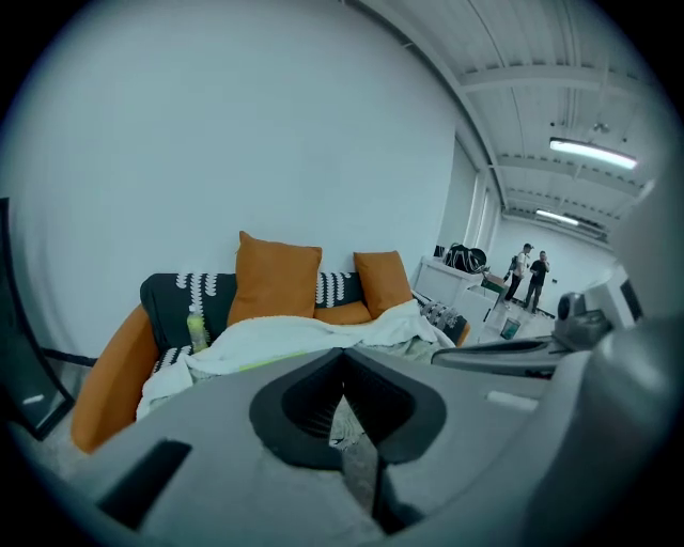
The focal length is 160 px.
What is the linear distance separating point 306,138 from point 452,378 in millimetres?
944

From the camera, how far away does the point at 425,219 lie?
1.35 meters

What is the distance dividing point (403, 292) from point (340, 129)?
3.458ft

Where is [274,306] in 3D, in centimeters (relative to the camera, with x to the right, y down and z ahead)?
(-25.4, 13.3, 56.9)

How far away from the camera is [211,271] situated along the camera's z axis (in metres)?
0.62

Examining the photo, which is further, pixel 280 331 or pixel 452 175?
pixel 452 175

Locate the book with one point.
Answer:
(259,362)

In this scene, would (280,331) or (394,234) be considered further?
(394,234)

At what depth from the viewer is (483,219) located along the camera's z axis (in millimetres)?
2886

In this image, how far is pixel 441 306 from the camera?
990 mm

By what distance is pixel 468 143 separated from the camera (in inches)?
62.84

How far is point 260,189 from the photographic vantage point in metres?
0.63

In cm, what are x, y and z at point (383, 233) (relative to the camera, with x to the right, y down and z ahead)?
(29.1, -26.4, 110.5)

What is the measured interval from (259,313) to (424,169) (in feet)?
5.12

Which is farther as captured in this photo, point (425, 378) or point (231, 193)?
point (231, 193)

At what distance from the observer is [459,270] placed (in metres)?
1.22

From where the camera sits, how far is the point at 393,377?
0.07 meters

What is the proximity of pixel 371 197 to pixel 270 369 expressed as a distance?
3.448ft
